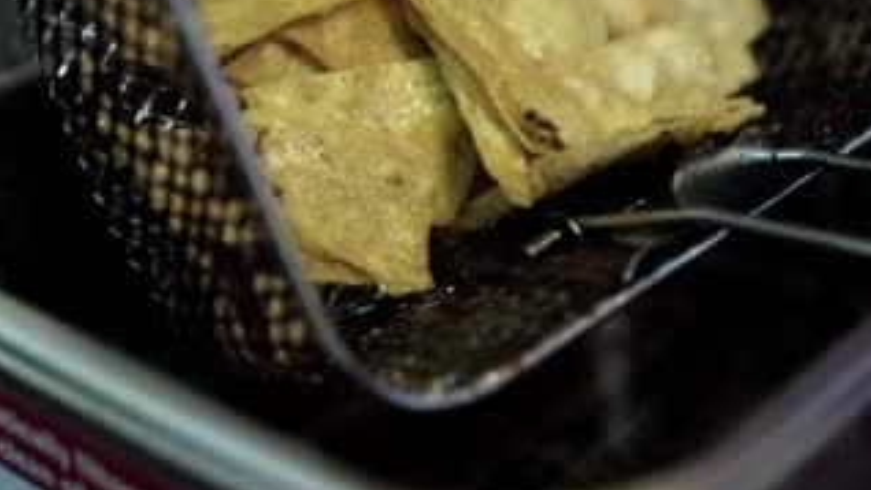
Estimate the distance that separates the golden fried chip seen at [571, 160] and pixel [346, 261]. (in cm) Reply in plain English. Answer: The distance is about 6.4 cm.
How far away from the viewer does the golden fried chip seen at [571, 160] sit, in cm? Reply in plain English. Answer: Looks like 64.6 cm.
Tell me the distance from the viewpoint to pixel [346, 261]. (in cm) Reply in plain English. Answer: 64.3 cm.
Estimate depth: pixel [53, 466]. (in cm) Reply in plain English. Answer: It's about 59.2 cm away.
